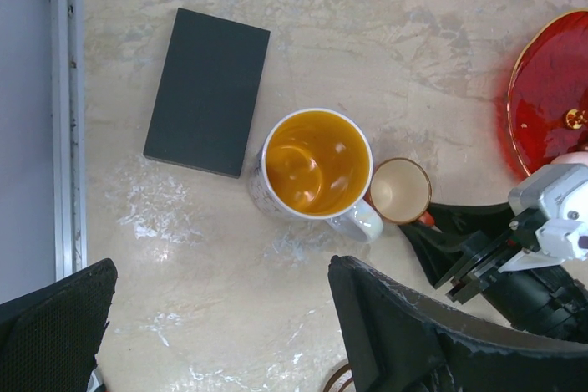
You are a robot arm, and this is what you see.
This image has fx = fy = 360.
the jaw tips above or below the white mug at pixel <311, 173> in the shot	below
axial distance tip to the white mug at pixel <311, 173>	20.4 cm
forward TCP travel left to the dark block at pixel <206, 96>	24.7 cm
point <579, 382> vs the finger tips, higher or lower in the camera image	lower
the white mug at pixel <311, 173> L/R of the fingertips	right
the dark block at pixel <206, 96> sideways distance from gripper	left 3.4 cm
